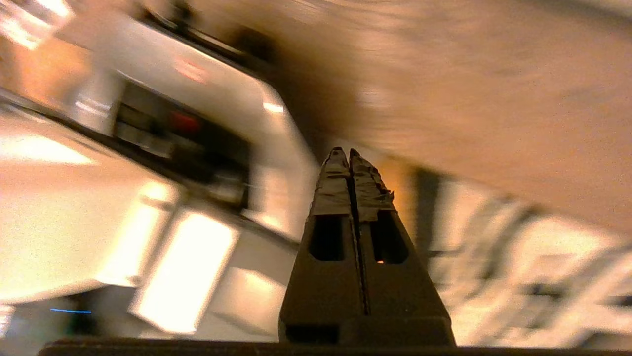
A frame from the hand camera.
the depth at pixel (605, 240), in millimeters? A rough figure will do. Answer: 624
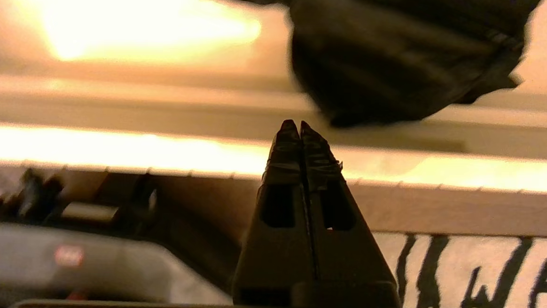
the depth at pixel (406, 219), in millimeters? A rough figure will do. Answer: 643
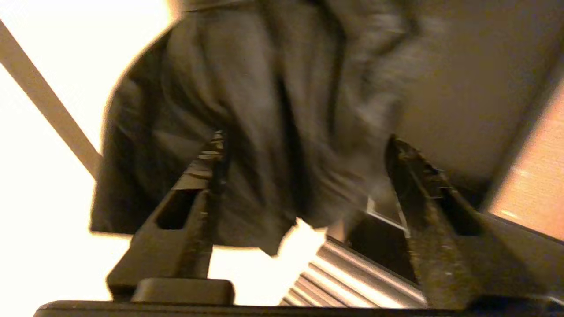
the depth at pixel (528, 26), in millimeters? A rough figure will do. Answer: 267
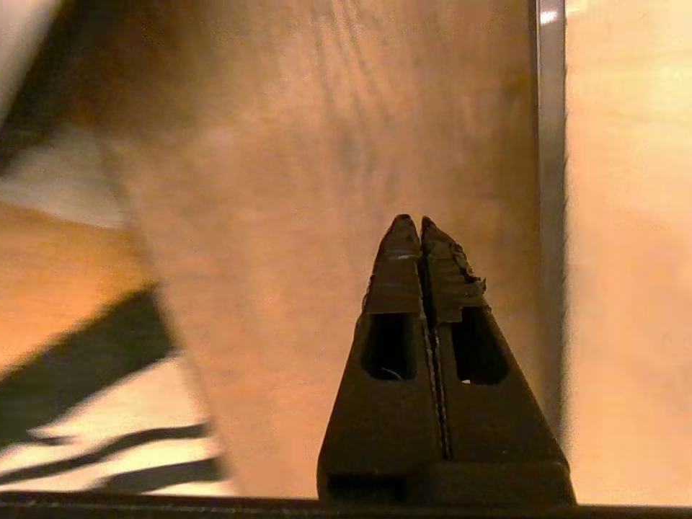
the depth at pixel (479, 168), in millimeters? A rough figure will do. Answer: 486
